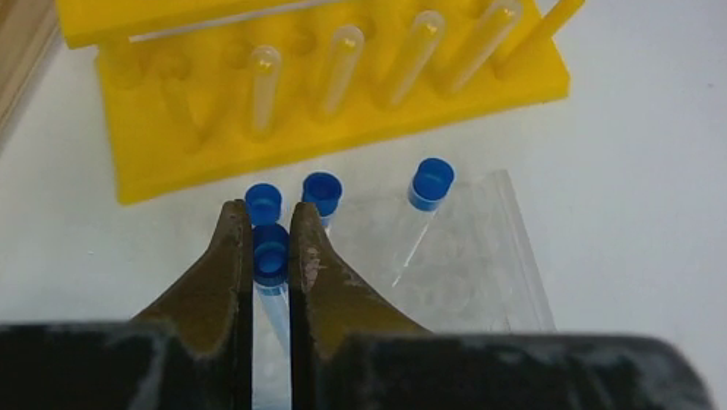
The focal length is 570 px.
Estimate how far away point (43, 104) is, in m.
0.281
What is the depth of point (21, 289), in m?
0.252
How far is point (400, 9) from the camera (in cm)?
29.8
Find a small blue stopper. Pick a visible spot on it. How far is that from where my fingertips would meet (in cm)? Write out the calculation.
Where the fingertips would meet: pixel (274, 216), depth ≈ 14.9 cm
Small blue stopper: pixel (432, 180), depth ≈ 19.5 cm
Forward = object depth - fingertip depth = 19.5 - 14.9 = 4.6 cm
Right of the fingertips ≈ 5.3 cm
Down from the fingertips ≈ -0.6 cm
Distance = sqrt(forward^2 + right^2 + down^2) = sqrt(4.6^2 + 5.3^2 + (-0.6)^2) = 7.0 cm
